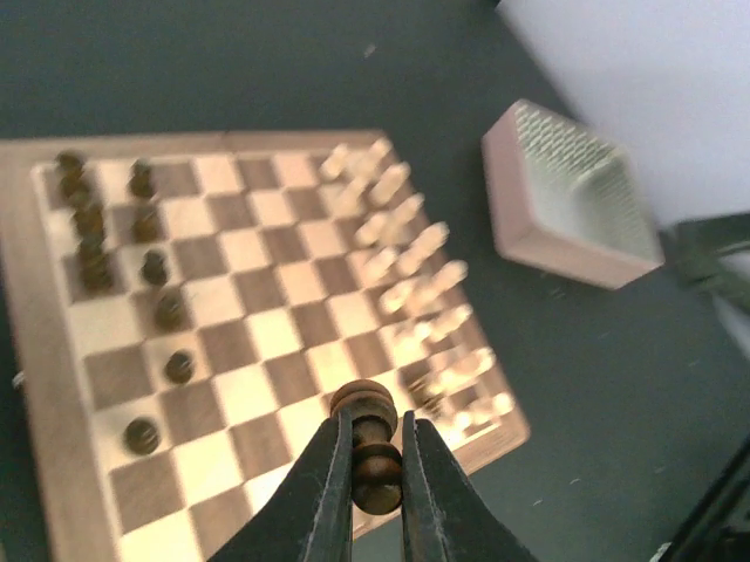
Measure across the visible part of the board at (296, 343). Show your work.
Physical span ~ 29.4 cm
Edges: (19, 354), (483, 336)
Span in pixels = sqrt((483 - 19)**2 + (354 - 336)**2) = 464 px
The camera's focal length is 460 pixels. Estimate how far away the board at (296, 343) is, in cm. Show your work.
Depth = focal length * physical span / span in pixels = 460 * 29.4 / 464 = 29.1 cm
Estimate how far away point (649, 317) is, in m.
0.506
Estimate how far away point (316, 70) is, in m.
0.455
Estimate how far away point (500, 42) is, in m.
0.655
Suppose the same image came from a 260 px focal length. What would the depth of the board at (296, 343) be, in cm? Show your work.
Depth = focal length * physical span / span in pixels = 260 * 29.4 / 464 = 16.5 cm
